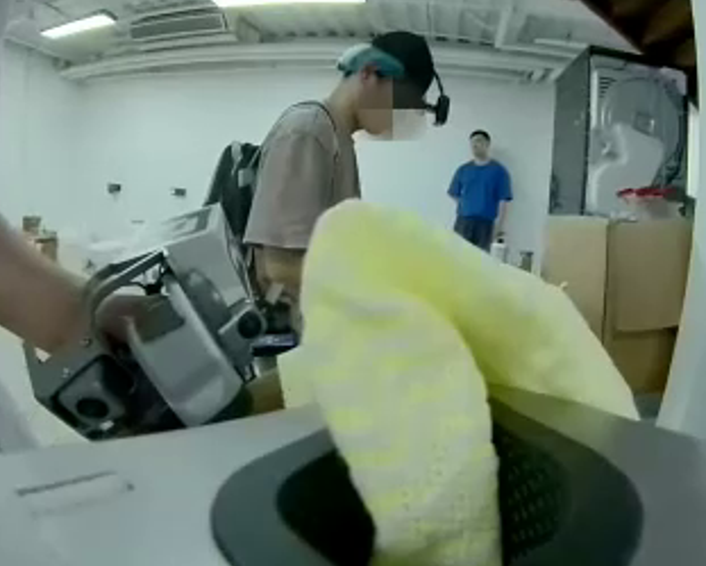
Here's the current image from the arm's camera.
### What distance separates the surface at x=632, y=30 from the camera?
~134.9cm

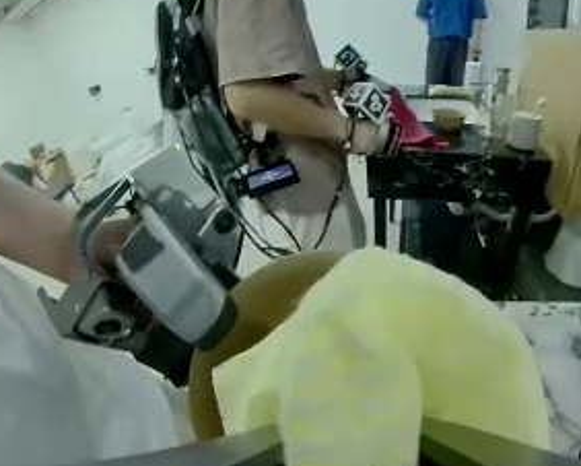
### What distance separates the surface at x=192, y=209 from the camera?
~22.1cm

